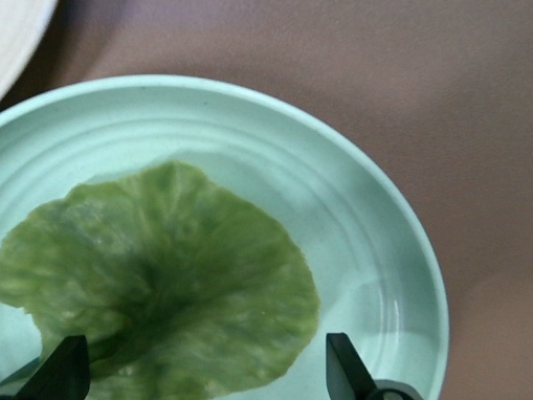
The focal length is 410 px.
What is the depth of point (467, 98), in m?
0.14
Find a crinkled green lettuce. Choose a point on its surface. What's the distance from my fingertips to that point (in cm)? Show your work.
Where the fingertips would meet: at (208, 339), depth ≈ 16.4 cm
Crinkled green lettuce: at (186, 287), depth ≈ 15.0 cm
Ahead = object depth - fingertip depth = 15.0 - 16.4 = -1.4 cm
Right of the fingertips ≈ -0.7 cm
Down from the fingertips ≈ -2.5 cm
Total distance = √(ahead² + right² + down²) = √((-1.4)² + (-0.7)² + (-2.5)²) = 2.9 cm
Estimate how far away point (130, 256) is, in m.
0.14
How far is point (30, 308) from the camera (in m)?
0.14
